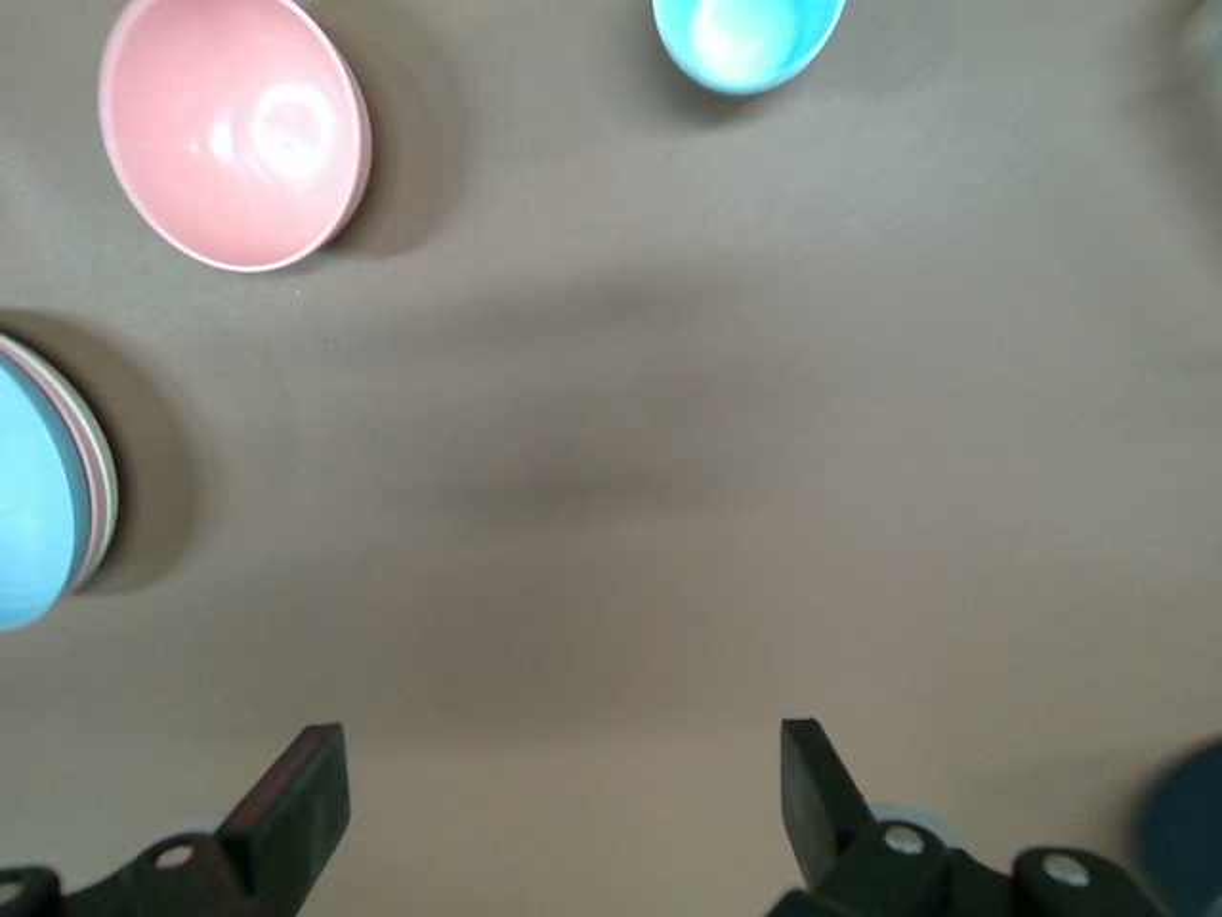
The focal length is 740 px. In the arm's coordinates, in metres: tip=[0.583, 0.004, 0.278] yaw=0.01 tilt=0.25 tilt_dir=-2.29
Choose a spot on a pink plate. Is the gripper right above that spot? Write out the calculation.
Pink plate: at (231, 106)
Spot straight below the gripper: (672, 422)
Gap right in the picture ≈ -0.233 m
Gap up in the picture ≈ 0.173 m
Picture right, in the arm's axes = (cos(yaw), sin(yaw)) = (cos(0.01), sin(0.01)) = (1.000, 0.010)
Picture up, in the arm's axes = (-sin(yaw), cos(yaw)) = (-0.010, 1.000)
Move = gap right × picture right + gap up × picture up = -0.233 × (1.000, 0.010) + 0.173 × (-0.010, 1.000) = (-0.235, 0.171) m
Target = tip + move = (0.583, 0.004) + (-0.235, 0.171) = (0.348, 0.175) m
Distance to move = √((-0.235)² + 0.171²) = 0.291 m
Lined up (within 0.02 m)? 0.291 ≥ 0.02, so no
